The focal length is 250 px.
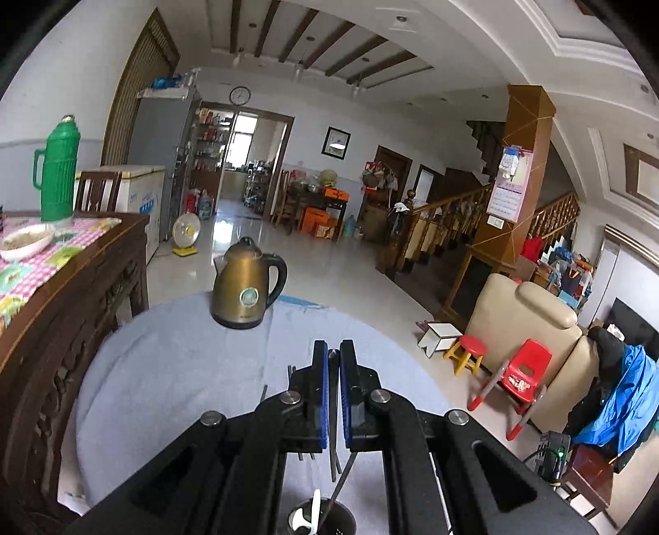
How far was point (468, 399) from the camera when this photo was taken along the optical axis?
143.7cm

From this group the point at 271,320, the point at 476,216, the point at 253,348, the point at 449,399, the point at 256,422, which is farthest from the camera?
the point at 476,216

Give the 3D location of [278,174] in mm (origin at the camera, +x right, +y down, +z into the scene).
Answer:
(-926, -1997, 4302)

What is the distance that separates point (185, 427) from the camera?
336 millimetres

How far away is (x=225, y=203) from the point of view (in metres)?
4.41

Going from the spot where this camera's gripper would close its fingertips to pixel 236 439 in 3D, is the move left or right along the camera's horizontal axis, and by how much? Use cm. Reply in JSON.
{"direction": "left", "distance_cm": 2.8}

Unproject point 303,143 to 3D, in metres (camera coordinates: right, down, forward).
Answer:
(-0.463, -2.570, 4.154)

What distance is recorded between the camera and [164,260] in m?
2.09

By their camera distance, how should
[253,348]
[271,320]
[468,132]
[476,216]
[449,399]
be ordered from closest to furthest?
[253,348] → [271,320] → [449,399] → [476,216] → [468,132]

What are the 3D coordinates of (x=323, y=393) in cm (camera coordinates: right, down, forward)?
(-0.2, 3.9, 8.3)

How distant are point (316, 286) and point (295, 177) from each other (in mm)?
2687

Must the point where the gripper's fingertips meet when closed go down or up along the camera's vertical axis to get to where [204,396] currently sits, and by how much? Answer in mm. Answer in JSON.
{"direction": "down", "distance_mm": 187}

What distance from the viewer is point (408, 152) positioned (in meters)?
4.91

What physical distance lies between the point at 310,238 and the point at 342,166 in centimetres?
171.2

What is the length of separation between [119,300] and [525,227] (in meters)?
2.78

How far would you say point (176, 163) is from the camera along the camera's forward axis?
217.0 centimetres

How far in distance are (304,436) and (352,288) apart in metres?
2.67

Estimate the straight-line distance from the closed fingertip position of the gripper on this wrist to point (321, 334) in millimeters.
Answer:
609

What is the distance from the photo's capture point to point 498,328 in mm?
1589

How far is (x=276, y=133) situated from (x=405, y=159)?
9.241 feet

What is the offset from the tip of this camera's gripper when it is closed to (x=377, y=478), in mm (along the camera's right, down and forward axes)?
(87, 314, 214)

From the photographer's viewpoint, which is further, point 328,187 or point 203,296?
point 328,187

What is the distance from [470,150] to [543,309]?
484.4 cm

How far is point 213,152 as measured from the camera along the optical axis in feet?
12.13

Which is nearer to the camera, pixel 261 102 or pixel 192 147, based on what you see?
pixel 192 147

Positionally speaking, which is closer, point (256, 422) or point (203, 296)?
point (256, 422)

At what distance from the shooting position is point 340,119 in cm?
412.5
